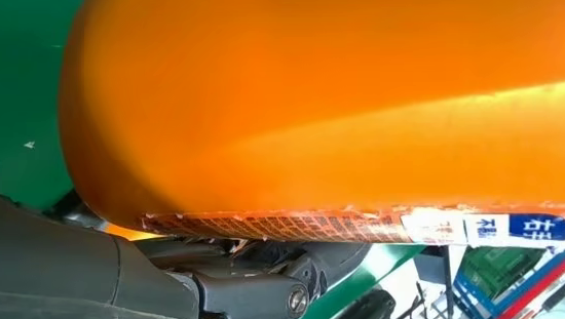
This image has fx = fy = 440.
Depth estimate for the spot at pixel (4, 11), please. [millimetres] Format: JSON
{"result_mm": 190}

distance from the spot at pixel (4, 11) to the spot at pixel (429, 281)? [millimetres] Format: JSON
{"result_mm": 963}

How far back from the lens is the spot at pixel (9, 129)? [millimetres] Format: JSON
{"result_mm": 226}

